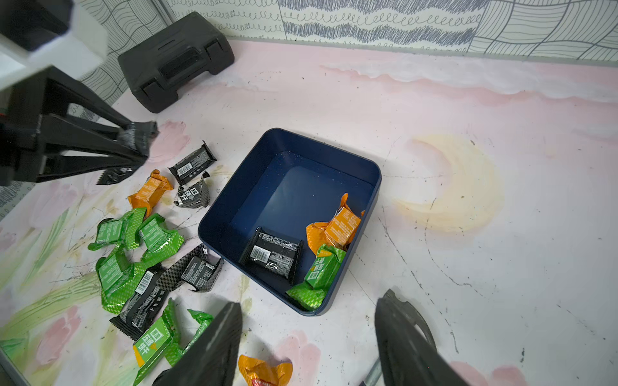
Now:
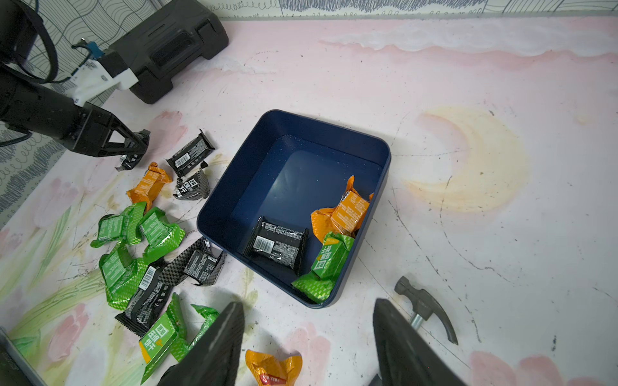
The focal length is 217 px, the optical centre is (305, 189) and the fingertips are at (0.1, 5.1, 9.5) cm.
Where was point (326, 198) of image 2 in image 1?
[321, 213]
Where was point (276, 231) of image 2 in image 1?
[273, 242]
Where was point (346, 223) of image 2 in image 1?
[339, 237]
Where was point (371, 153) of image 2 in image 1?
[363, 173]
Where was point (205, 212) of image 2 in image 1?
[206, 220]
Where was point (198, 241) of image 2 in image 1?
[196, 248]
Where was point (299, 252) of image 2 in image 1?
[294, 263]
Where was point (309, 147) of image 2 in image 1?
[307, 164]
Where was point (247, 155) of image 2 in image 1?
[248, 169]
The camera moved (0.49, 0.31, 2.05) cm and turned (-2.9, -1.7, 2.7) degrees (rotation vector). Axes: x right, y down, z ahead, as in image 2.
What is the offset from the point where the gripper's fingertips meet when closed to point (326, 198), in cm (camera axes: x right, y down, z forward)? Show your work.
Same point in image 1: (321, 213)
Lens distortion: small
Without the rotation = (321, 213) rotated by (2.9, 1.7, -2.7) degrees = (328, 201)
Parallax in y = 201 - 198 = 3 px, too small to triangulate
Depth ~ 29.5 cm
Right of the camera = (x - centre x) * depth / focal length = (326 - 305) * 29.5 / 217 = 2.9 cm
Down from the camera = (y - centre y) * depth / focal length = (198 - 189) * 29.5 / 217 = 1.2 cm
Offset = (right, down, depth) - fingertips = (2.9, 1.2, 29.5) - (0.1, 5.1, 9.5) = (2.8, -3.9, 20.0) cm
Between the fingers? no
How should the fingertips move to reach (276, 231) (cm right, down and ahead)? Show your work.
Same point in image 1: (273, 242)
Lens distortion: small
Without the rotation = (273, 242) rotated by (2.9, 1.7, -2.7) degrees = (282, 232)
Parallax in x = 282 - 276 = 6 px, too small to triangulate
Depth ~ 27.4 cm
Right of the camera ~ -3.7 cm
Down from the camera ~ 5.0 cm
Offset = (right, down, depth) - fingertips = (-3.7, 5.0, 27.4) - (0.1, 5.1, 9.5) = (-3.8, -0.1, 17.9) cm
Between the fingers? no
